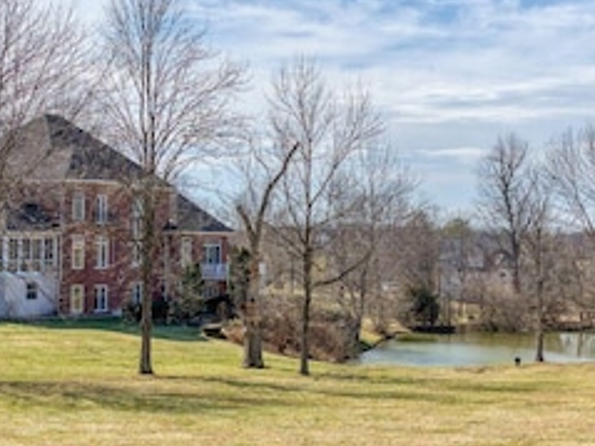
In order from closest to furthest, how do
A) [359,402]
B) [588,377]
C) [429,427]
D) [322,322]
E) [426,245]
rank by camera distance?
[429,427]
[359,402]
[588,377]
[322,322]
[426,245]

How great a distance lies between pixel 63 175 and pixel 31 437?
1289 inches

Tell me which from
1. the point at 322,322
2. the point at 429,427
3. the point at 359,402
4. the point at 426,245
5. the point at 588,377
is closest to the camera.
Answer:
the point at 429,427

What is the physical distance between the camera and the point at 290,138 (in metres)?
29.9

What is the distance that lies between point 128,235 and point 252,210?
6.63 m

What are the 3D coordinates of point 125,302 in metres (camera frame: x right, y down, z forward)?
(-8.33, 3.89, 51.10)

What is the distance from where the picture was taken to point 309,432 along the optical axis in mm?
15825

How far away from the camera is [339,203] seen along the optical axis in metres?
34.8

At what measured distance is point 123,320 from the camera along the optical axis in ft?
156

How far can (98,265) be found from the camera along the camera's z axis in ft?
166

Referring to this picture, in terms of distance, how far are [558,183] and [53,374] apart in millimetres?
22382

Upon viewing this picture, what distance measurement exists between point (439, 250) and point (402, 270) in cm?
1050

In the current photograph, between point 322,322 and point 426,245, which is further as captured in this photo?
point 426,245

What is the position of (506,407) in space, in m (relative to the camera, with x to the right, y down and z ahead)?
(4.19, 3.69, 20.79)

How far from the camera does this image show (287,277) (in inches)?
1870

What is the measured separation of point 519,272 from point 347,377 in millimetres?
25417

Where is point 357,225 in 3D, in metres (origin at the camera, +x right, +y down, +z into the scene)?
(2.59, 0.12, 44.98)

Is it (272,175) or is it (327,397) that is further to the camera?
(272,175)

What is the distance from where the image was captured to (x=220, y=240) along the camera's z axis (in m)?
56.6

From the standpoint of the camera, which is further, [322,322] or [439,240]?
[439,240]

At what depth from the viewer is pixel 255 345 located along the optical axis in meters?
30.4

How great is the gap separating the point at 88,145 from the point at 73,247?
60.5ft

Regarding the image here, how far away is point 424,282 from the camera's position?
63.6 meters
